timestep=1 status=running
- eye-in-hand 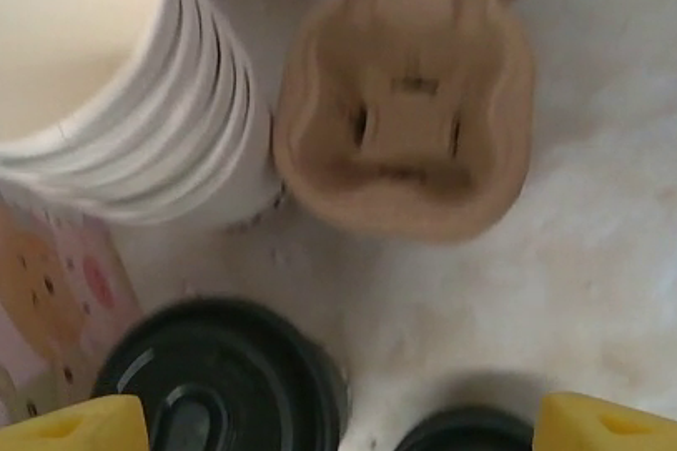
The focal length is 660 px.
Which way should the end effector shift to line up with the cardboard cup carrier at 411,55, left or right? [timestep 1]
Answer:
Right.
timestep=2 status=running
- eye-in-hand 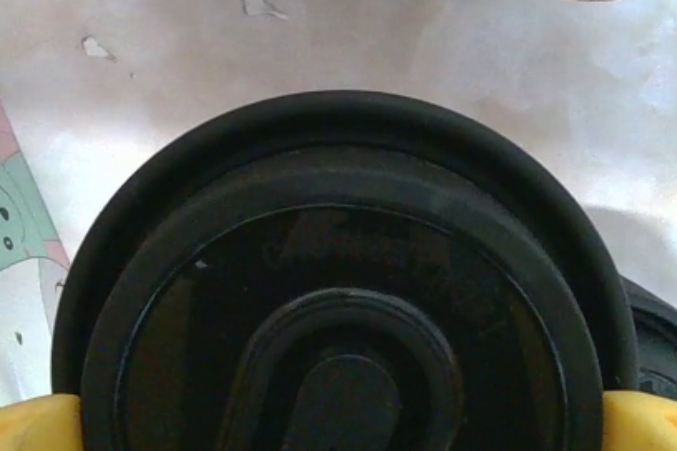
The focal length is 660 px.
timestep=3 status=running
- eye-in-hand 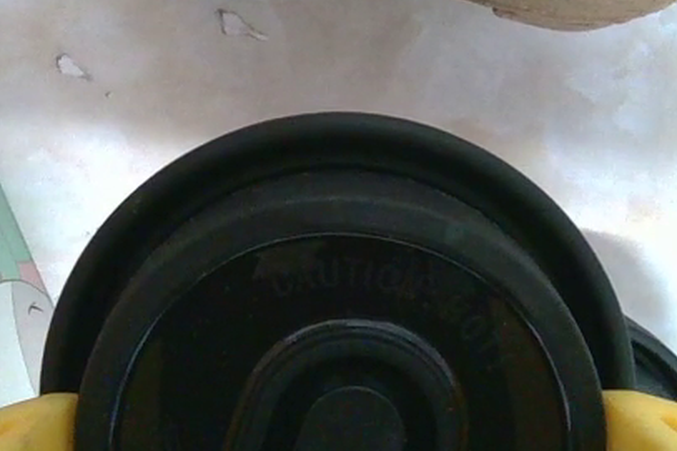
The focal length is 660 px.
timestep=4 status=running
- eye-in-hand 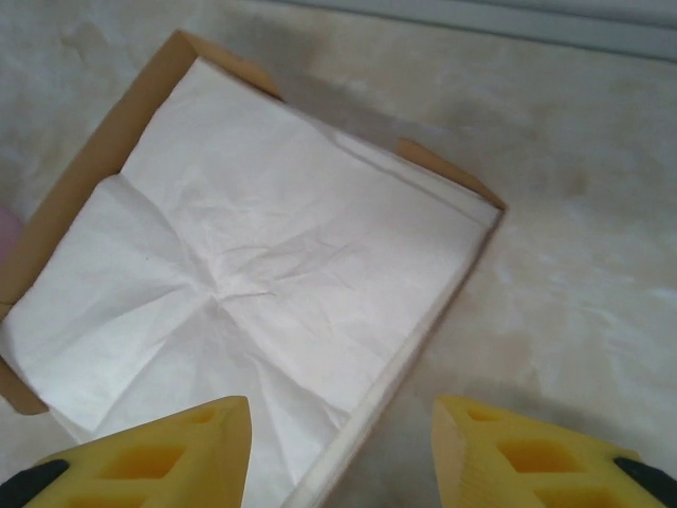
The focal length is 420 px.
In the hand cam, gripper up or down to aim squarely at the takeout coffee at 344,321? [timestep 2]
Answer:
Up.
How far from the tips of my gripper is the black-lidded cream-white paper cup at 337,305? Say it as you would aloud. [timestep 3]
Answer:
Two centimetres.
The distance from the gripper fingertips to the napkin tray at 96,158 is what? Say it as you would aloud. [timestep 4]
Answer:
Twenty-two centimetres.
